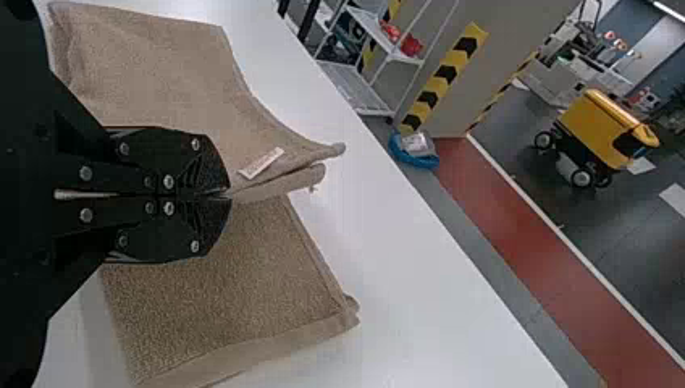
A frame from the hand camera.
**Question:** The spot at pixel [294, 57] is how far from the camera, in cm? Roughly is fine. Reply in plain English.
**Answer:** The spot at pixel [294, 57] has a depth from the camera of 59 centimetres.

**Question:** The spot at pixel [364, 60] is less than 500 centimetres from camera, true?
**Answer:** Yep

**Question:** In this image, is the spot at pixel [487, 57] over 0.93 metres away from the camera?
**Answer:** Yep

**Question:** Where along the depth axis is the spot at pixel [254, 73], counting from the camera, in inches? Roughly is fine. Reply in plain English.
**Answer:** The z-distance from the camera to the spot at pixel [254, 73] is 19 inches.

